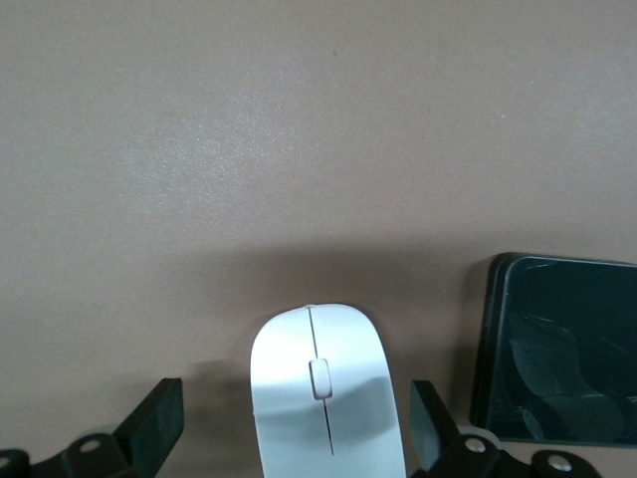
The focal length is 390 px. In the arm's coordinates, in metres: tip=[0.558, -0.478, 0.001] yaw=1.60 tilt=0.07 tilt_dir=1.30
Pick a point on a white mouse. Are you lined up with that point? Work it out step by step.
White mouse: pixel (323, 399)
Going straight down, the gripper lands at: (297, 389)
Offset right in the image ≈ 0.011 m
Offset up in the image ≈ 0.000 m
Image right, in the arm's axes = (cos(yaw), sin(yaw)) = (cos(1.60), sin(1.60)) = (-0.029, 1.000)
Image up, in the arm's axes = (-sin(yaw), cos(yaw)) = (-1.000, -0.029)
Move = offset right × image right + offset up × image up = 0.011 × (-0.029, 1.000) + 0.000 × (-1.000, -0.029) = (0.000, 0.011) m
Target = tip + move = (0.558, -0.478) + (0.000, 0.011) = (0.558, -0.467) m
Distance to move = √(0.000² + 0.011²) = 0.011 m
Lined up (within 0.02 m)? 0.011 < 0.02, so yes
